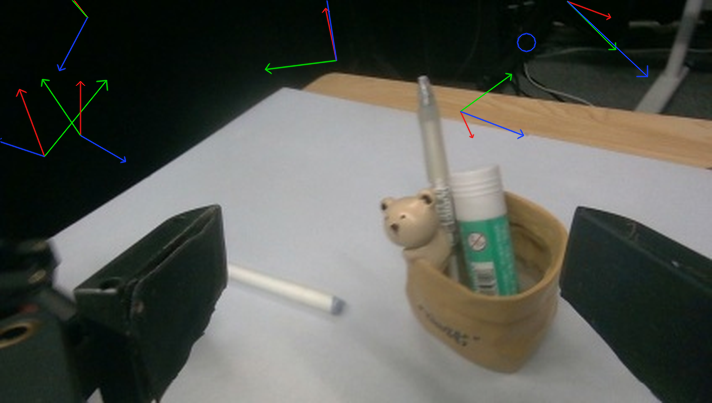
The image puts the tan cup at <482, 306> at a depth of 6 inches.
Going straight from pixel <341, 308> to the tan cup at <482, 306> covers 5 inches.
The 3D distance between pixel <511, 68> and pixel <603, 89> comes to 14 inches.
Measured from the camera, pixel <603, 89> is 56 inches away.
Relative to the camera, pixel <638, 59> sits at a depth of 59 inches.
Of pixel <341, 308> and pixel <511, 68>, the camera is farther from pixel <511, 68>.
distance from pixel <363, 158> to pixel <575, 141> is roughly 8 inches
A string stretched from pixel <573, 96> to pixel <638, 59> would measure 14 inches.
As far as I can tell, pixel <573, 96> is 56 inches from the camera.
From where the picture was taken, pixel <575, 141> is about 14 inches away.
